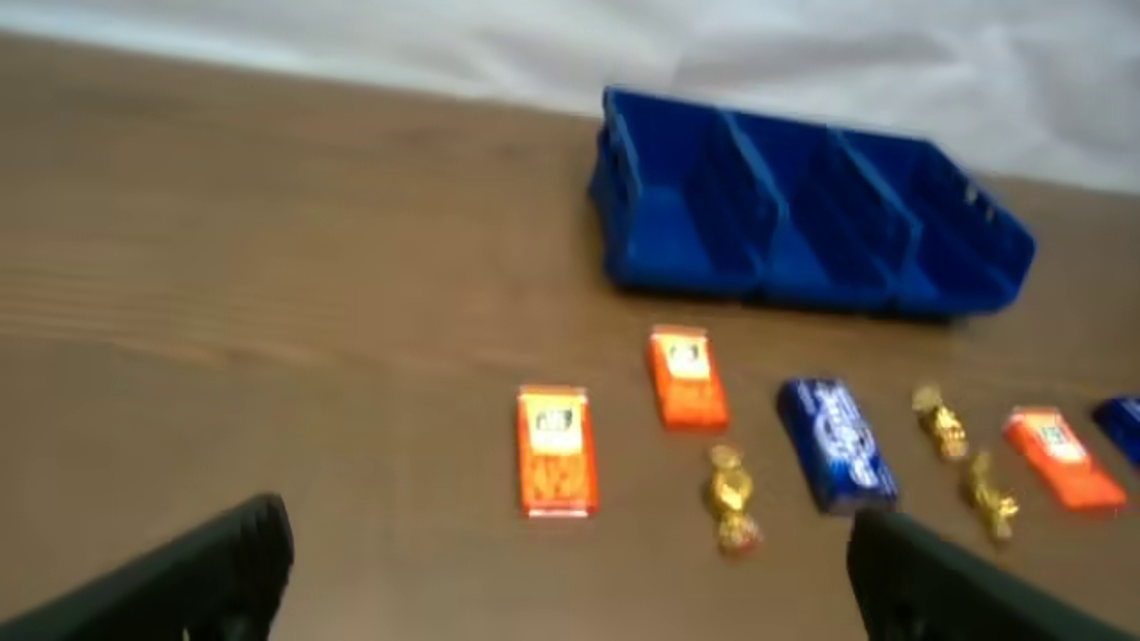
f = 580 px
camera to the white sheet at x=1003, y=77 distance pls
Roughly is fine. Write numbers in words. Eight hundred millimetres.
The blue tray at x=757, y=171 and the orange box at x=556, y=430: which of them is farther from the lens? The blue tray.
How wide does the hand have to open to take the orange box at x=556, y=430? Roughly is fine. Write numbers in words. Forty-eight millimetres.
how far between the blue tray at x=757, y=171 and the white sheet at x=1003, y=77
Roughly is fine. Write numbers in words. Five hundred fifty-eight millimetres.
